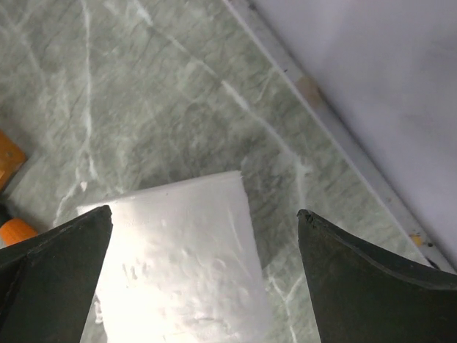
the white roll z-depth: 16 cm
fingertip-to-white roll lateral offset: Left 1 cm
